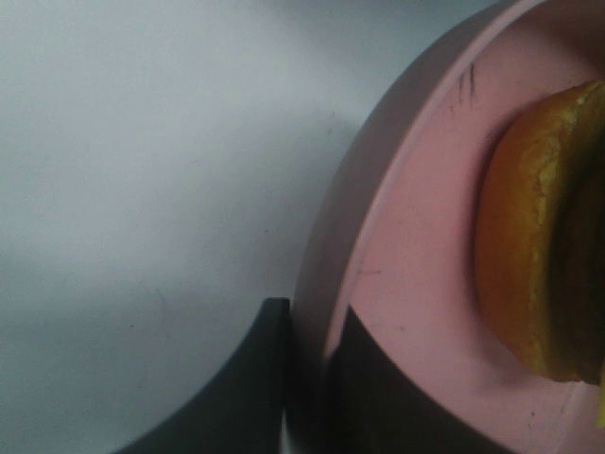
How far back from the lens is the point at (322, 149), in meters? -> 0.28 m
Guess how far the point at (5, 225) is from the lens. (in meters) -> 0.19 m
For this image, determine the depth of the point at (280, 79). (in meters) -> 0.25 m
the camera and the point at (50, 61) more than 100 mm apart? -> Yes
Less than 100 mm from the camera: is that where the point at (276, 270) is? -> No
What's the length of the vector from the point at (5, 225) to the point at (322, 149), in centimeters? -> 16 cm
